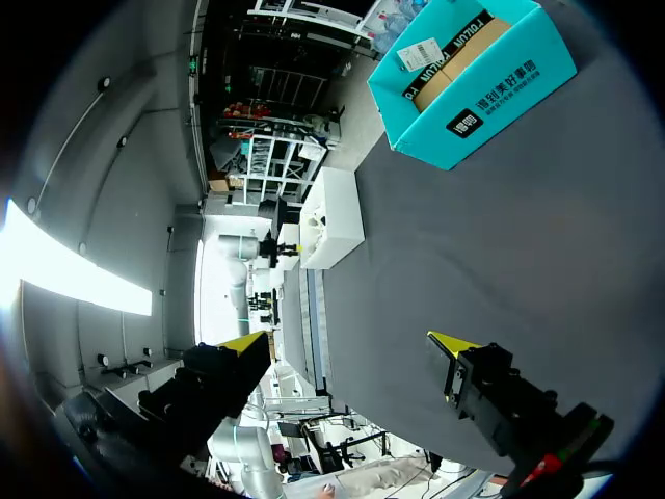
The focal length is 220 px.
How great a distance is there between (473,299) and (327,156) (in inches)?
151.25

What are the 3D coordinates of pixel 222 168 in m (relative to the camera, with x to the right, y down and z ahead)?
(-2.323, -1.609, 3.333)

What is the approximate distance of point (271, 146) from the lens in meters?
3.130

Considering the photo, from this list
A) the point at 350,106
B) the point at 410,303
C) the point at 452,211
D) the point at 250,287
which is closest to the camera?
the point at 452,211

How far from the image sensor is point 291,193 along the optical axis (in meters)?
5.141

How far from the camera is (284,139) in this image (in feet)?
10.049

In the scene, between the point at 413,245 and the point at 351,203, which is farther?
the point at 351,203

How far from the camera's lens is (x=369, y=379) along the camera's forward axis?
0.684 m

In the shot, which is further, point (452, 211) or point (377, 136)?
point (377, 136)

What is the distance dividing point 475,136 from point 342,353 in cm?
92.1

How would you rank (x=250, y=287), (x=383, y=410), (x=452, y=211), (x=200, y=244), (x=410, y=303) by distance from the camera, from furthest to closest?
(x=200, y=244) → (x=250, y=287) → (x=383, y=410) → (x=410, y=303) → (x=452, y=211)

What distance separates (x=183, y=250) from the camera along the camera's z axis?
4088 mm

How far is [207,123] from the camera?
9.233ft

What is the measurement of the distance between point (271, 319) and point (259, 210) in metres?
2.423

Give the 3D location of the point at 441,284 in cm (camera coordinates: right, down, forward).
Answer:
(20.1, 6.2, 44.2)

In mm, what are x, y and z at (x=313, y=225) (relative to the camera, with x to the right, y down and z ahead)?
(-166, -146, 1019)

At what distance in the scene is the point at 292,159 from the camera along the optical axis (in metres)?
4.240

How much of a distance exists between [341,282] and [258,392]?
1.568 meters

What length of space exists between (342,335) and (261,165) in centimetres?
376.2

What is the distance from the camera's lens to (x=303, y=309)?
157.7 centimetres

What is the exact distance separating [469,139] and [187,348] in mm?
5494

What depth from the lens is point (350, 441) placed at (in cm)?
233.0

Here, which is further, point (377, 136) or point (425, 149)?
point (377, 136)
